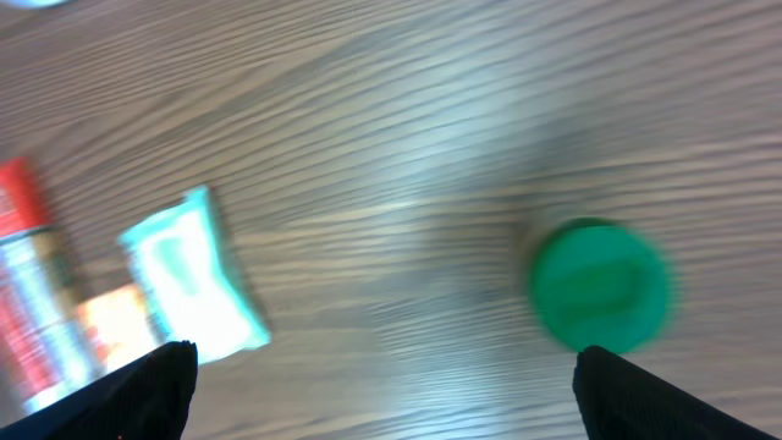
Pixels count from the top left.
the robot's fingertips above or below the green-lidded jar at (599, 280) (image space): below
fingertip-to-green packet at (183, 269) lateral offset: 6.2 inches left
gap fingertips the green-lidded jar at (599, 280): 5.4 inches
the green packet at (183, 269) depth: 11.9 inches
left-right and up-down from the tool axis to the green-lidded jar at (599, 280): 3.9 inches right, then 1.3 inches down
